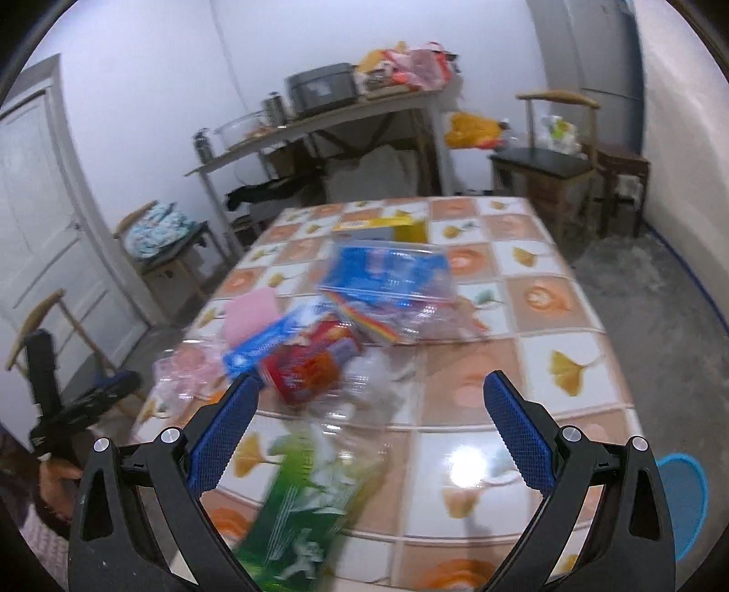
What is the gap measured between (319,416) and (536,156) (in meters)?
1.254

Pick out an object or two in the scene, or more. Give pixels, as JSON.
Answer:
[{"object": "blue bin", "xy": [684, 492]}]

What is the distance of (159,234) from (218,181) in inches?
20.86

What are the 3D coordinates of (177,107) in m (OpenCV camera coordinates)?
(-1.428, -1.377, 1.267)

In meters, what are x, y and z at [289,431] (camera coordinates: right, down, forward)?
(-0.083, 0.129, 0.241)

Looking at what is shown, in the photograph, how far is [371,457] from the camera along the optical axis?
20.7cm

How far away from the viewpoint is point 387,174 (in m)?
1.440

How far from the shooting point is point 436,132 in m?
0.825

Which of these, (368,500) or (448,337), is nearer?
(368,500)

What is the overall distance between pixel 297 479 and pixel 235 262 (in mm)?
1814

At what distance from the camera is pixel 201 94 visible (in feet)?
4.758

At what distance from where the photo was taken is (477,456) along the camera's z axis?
0.185 m

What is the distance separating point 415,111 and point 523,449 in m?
1.832

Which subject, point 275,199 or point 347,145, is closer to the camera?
point 275,199

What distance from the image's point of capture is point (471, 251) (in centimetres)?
40.1

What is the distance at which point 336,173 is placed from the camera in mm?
1383

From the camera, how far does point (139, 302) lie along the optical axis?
4.474 ft

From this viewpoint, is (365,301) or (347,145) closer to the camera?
(365,301)
